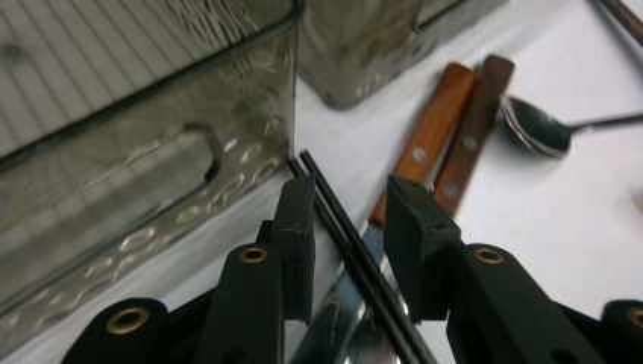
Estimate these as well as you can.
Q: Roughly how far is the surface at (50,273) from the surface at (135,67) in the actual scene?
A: ~10.7 cm
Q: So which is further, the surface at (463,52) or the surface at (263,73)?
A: the surface at (463,52)
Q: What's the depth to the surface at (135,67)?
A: ~16.1 cm
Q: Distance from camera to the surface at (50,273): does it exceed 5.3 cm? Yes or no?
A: yes
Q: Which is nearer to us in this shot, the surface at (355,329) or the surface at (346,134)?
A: the surface at (355,329)
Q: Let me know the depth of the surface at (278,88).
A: ~9.6 cm
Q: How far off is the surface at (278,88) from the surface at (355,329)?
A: ~8.8 cm
